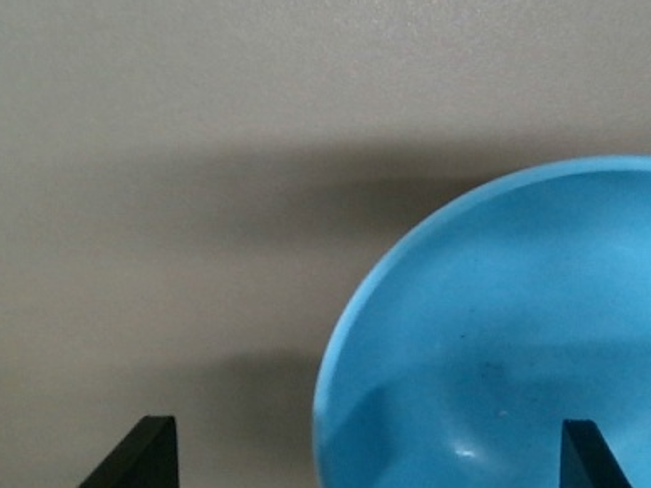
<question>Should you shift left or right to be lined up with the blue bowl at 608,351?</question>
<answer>Right.</answer>
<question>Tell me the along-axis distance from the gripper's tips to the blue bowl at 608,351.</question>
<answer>Approx. 0.028 m.</answer>
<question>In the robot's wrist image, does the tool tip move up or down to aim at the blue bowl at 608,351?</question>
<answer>Up.</answer>
